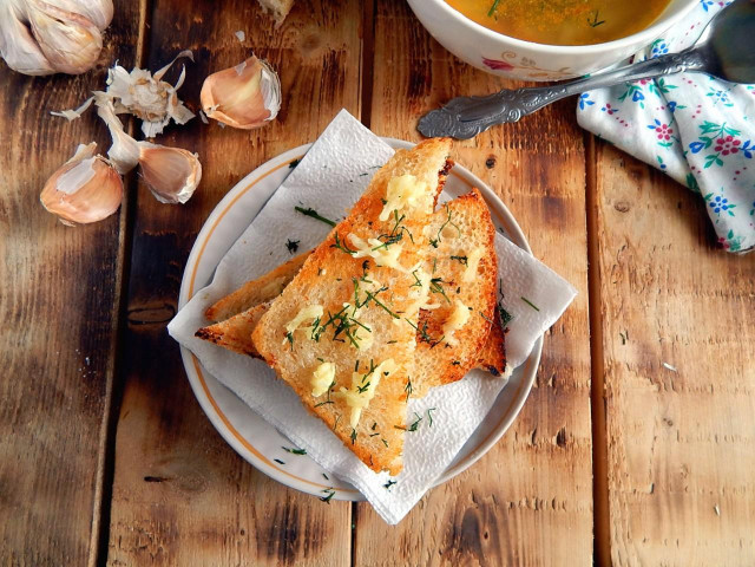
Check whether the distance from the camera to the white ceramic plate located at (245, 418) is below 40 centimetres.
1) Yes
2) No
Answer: 2) No
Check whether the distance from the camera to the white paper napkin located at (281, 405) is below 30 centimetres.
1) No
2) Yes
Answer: 1) No
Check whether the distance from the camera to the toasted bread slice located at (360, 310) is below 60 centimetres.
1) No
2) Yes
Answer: 2) Yes
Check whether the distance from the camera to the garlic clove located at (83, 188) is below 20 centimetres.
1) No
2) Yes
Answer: 1) No
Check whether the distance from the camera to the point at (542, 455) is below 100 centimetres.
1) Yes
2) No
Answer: 1) Yes
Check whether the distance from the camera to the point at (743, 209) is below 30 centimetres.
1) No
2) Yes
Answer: 1) No
